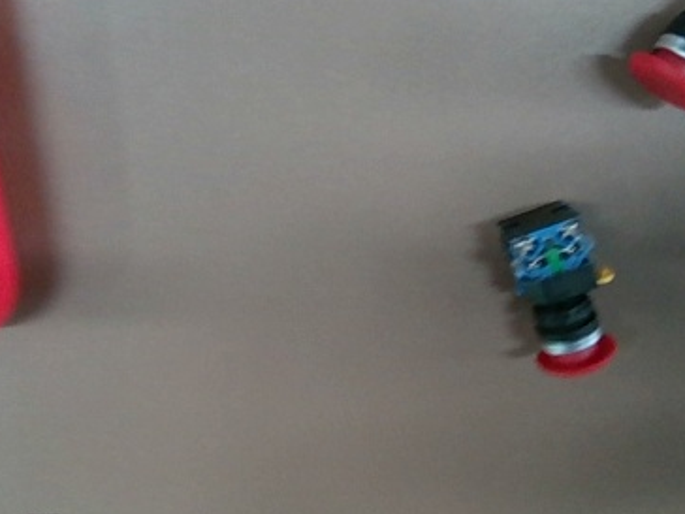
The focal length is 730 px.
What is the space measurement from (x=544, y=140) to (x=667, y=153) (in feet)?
0.194

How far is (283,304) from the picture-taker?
1.199 ft

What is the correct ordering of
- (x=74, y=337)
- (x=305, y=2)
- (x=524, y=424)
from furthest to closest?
(x=524, y=424) → (x=74, y=337) → (x=305, y=2)

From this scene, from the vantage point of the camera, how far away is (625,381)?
0.389 meters

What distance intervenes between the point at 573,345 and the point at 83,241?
0.239 metres

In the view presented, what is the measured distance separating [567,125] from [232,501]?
266 millimetres

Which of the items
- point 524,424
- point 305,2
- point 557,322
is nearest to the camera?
point 305,2

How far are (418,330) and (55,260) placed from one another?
0.184 meters

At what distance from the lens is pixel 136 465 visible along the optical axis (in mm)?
394

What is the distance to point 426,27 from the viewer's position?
325 mm

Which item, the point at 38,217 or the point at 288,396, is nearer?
the point at 38,217

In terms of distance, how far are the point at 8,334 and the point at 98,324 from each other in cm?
4.7

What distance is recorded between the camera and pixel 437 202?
1.153 ft

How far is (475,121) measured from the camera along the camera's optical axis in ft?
1.114

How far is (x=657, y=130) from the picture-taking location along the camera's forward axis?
1.132 ft

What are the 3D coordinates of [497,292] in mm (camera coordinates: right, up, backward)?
(78, -18, -369)

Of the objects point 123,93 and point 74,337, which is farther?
point 74,337

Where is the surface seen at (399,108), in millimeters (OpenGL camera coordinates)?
(26, 67, -336)

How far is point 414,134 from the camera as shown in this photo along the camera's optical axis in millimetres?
340

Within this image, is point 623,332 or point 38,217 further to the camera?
point 623,332

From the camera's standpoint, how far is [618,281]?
1.213ft

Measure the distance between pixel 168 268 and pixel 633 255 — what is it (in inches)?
9.05

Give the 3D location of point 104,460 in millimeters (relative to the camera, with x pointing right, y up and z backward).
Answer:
(-131, -112, -392)
